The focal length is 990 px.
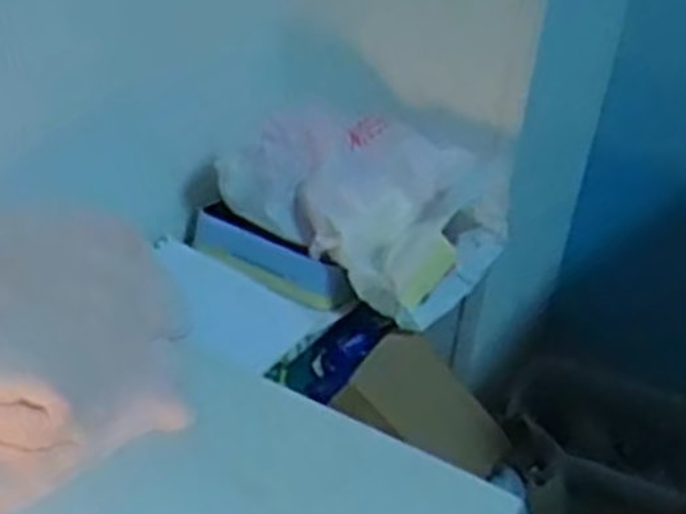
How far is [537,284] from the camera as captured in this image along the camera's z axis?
1.426m

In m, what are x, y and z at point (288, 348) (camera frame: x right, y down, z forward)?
(-0.054, 0.090, 0.978)

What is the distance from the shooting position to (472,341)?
122.4 cm

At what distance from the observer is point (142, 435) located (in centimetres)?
74.5

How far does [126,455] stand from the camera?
723 millimetres

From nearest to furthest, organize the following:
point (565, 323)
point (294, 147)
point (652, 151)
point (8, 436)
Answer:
point (8, 436) < point (294, 147) < point (652, 151) < point (565, 323)

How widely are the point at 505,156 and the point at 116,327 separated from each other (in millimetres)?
477

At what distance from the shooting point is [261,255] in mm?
1046

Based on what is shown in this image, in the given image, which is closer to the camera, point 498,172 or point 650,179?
point 498,172

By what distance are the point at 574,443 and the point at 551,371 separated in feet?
0.358

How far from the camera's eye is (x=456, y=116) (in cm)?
103.7

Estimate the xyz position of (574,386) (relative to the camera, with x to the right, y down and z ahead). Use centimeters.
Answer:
(32.7, 18.4, 141.5)

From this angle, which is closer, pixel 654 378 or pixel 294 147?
pixel 294 147

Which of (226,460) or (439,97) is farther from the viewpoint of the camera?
(439,97)

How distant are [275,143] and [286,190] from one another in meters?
0.049

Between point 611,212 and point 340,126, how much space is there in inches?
18.17

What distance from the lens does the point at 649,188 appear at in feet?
4.095

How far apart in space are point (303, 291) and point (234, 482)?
0.336m

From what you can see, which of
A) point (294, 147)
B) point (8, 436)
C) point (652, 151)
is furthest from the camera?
point (652, 151)

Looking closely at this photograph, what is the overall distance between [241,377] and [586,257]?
68.7cm

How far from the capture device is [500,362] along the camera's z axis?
125.9 centimetres

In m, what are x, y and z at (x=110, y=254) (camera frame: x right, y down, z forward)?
(-0.191, -0.002, 0.809)

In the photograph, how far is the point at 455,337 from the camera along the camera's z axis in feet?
4.004
